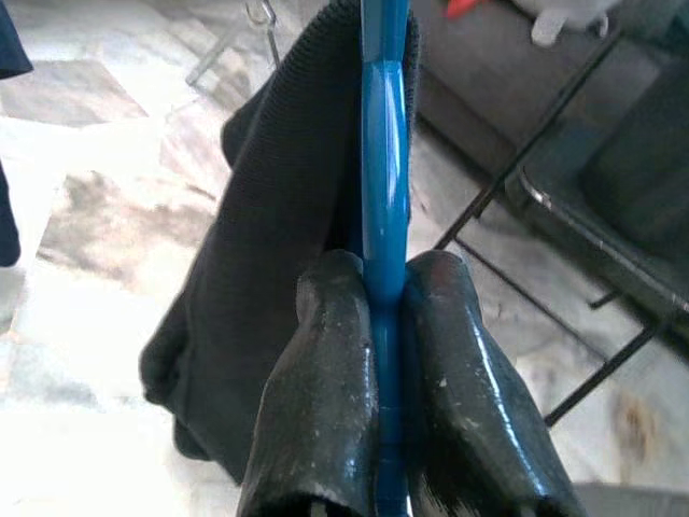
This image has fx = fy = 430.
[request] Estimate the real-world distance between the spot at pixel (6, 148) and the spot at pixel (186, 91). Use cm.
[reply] Roughly 44 centimeters in a straight line.
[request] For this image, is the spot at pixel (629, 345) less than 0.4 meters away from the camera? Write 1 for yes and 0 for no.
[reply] 0
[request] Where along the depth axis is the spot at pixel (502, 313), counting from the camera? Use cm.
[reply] Roughly 102 centimeters.
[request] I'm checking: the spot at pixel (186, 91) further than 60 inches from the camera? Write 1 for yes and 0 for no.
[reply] 0
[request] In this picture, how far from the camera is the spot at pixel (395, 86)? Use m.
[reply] Close to 0.08 meters.
